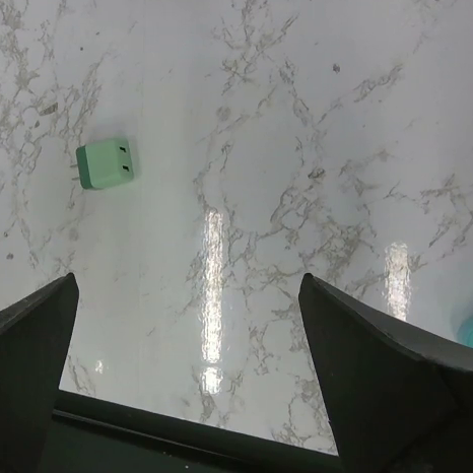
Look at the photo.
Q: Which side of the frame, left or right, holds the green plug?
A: Left
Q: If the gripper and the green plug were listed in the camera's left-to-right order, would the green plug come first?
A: Yes
